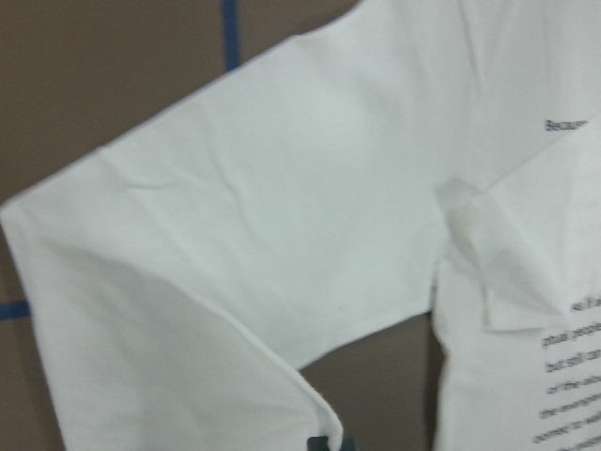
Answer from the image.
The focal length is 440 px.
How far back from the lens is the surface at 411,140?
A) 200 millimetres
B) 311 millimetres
B
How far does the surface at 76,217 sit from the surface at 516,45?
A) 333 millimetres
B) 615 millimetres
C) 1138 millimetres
A
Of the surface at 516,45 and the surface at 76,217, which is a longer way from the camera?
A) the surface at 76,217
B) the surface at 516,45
B
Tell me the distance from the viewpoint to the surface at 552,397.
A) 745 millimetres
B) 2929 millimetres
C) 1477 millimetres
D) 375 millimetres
D
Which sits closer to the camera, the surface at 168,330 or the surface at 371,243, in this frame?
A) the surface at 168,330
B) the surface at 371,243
A
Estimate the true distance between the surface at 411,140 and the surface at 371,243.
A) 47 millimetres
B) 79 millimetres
B
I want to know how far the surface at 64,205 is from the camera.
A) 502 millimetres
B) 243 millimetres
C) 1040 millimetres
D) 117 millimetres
B
